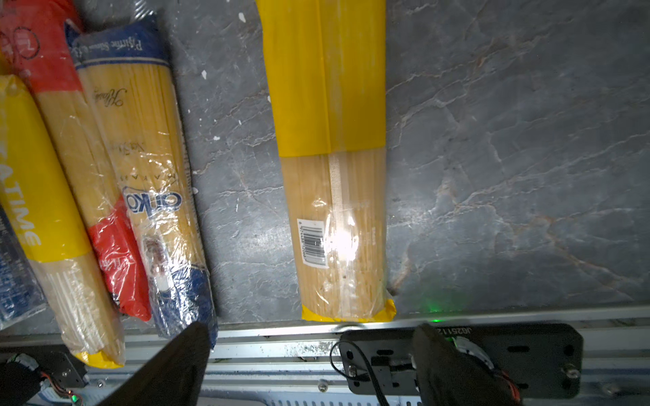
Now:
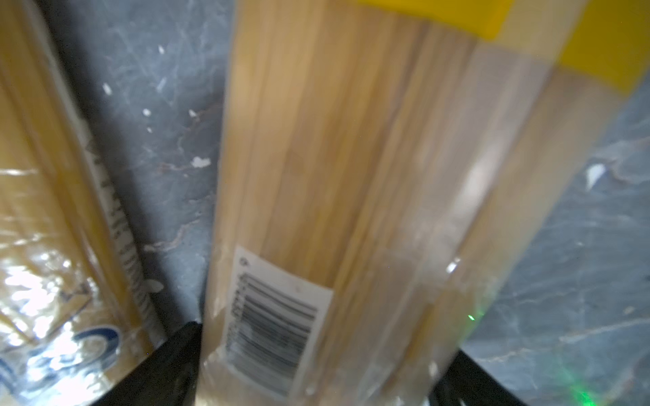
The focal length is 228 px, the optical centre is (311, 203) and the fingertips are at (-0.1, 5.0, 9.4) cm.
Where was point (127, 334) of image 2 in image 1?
[184, 200]
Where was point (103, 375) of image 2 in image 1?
[174, 212]
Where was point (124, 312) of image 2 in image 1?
[184, 191]
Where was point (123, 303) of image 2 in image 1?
[184, 188]
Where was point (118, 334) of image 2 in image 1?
[181, 198]
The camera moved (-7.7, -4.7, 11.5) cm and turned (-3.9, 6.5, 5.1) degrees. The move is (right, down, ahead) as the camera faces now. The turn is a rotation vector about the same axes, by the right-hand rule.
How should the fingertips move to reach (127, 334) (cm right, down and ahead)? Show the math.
Same point in image 1: (184, 200)
Lens distortion: small
Corrected for the turn = (184, 200) rotated by (3.9, -6.5, -5.1) degrees = (147, 197)
Disparity in y = 197 - 334 = -137 px
Pixels from centre = 197 - 203 = -6 px
Depth = (focal length * move down - pixels from centre * move ahead) / disparity = (228 * (-4.7) - (-6) * 11.5) / (-137) = (-1071.6 - (-69)) / (-137) = -1002.6 / (-137) = 7.3 cm
Right of the camera: about -5.9 cm
Down from the camera: about 4.0 cm
From the fingertips = (right, down, depth) - fingertips = (-5.9, 4.0, 7.3) - (-0.1, 5.0, 9.4) = (-5.8, -1.0, -2.1) cm
Is that point where the fingertips would close? no
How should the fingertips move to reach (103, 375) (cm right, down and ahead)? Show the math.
Same point in image 1: (174, 212)
Lens distortion: small
Corrected for the turn = (174, 212) rotated by (3.9, -6.5, -5.1) degrees = (137, 211)
Disparity in y = 211 - 375 = -164 px
Pixels from centre = 211 - 203 = 8 px
Depth = (focal length * move down - pixels from centre * move ahead) / disparity = (228 * (-4.7) - 8 * 11.5) / (-164) = (-1071.6 - 92) / (-164) = -1163.6 / (-164) = 7.1 cm
Right of the camera: about -6.5 cm
Down from the camera: about 5.0 cm
From the fingertips = (right, down, depth) - fingertips = (-6.5, 5.0, 7.1) - (-0.1, 5.0, 9.4) = (-6.4, 0.0, -2.3) cm
Is that point where the fingertips would close? no
